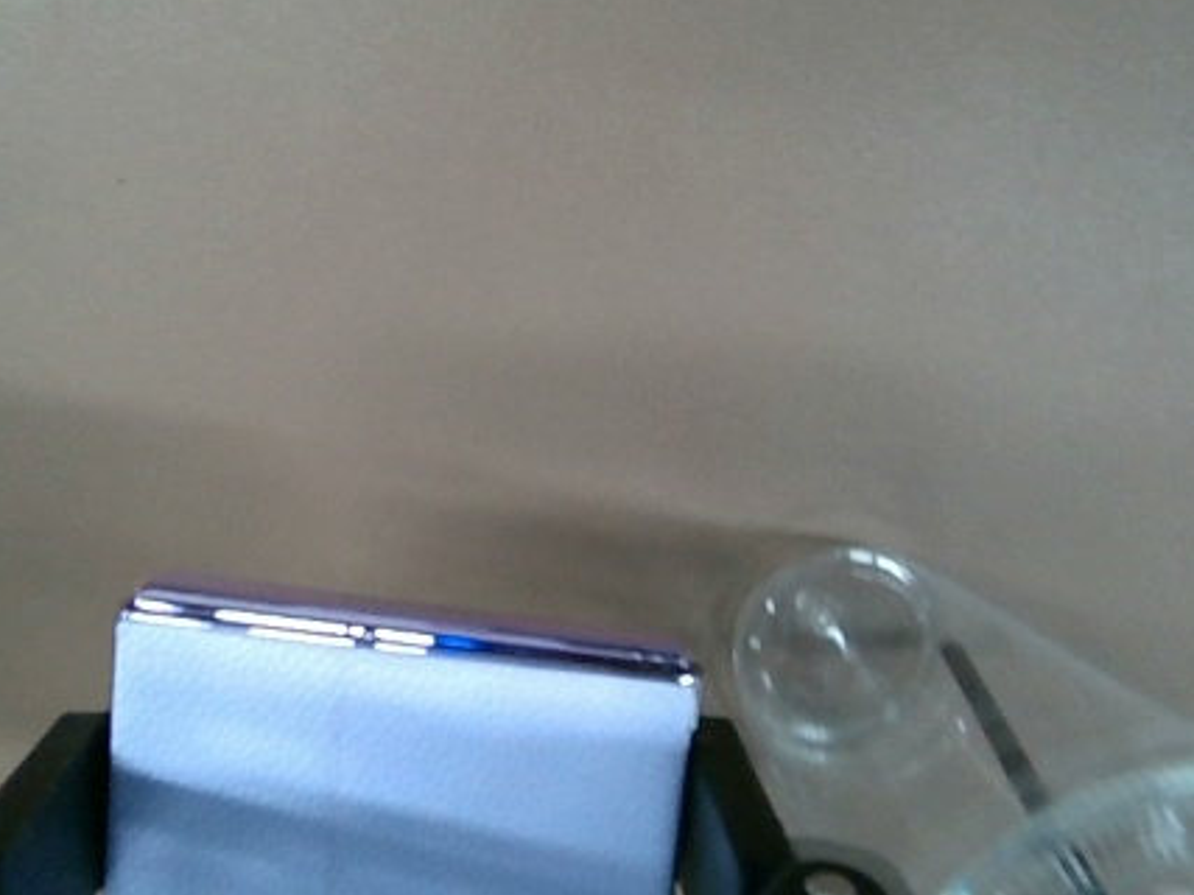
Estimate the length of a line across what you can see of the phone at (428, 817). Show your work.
True size ≈ 7.0 cm
Edge pixels: (113, 801), (674, 830)
Size in the image = √((674 − 113)² + (830 − 801)²) = 562 px
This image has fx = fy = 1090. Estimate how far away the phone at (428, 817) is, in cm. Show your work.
Distance from the camera = focal length × true size ÷ size in the image = 1090 × 7.0 ÷ 562 = 13.6 cm
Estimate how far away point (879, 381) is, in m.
0.279
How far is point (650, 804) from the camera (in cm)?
13.3
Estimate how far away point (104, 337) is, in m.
0.268
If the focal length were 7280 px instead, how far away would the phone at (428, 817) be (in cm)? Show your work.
Distance from the camera = focal length × true size ÷ size in the image = 7280 × 7.0 ÷ 562 = 90.7 cm
